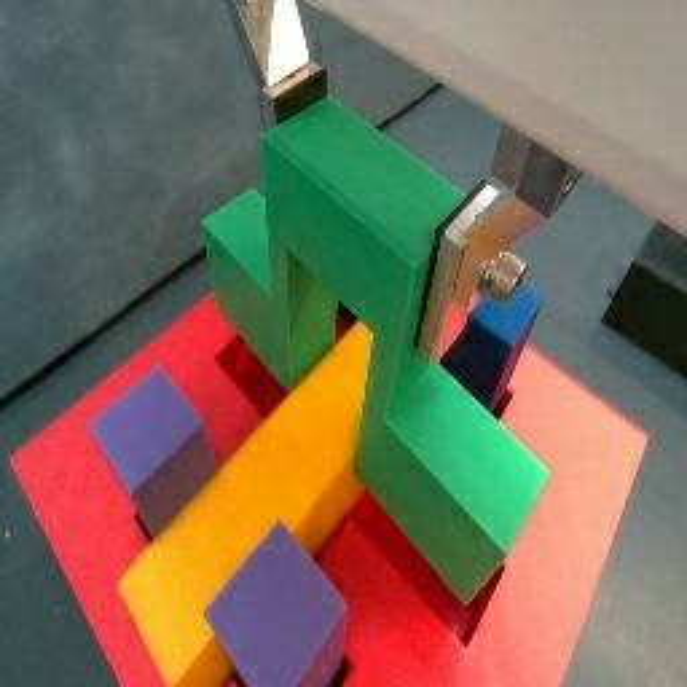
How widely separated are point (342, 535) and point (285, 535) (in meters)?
0.062

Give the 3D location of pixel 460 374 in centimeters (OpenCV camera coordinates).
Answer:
(6.0, 1.0, 20.3)

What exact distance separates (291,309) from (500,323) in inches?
3.51

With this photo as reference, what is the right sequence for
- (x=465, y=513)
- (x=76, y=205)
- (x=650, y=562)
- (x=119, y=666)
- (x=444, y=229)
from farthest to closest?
(x=76, y=205) → (x=650, y=562) → (x=119, y=666) → (x=465, y=513) → (x=444, y=229)

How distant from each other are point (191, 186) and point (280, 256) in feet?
0.771

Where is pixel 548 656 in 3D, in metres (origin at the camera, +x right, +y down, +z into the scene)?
(0.084, 0.092, 0.165)

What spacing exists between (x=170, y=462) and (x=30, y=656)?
14.1cm

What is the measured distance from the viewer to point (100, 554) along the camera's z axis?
0.180 m

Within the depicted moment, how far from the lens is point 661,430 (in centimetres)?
28.3

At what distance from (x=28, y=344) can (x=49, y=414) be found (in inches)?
1.63

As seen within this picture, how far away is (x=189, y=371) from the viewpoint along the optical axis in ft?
0.760

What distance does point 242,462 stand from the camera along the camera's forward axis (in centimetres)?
17.1

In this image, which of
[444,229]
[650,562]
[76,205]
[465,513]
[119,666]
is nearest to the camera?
[444,229]

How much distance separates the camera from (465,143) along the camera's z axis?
47.2 centimetres

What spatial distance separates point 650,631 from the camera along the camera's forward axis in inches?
8.65

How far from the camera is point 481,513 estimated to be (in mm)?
133

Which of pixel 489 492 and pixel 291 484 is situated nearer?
pixel 489 492

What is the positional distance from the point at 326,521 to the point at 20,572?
0.585 feet

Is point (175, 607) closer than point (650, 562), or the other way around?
point (175, 607)

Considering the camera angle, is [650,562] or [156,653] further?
[650,562]

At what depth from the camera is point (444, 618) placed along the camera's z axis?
207 mm

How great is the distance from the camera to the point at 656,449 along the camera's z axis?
0.276 metres

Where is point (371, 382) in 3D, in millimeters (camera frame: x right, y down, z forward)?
(12, 9, 143)
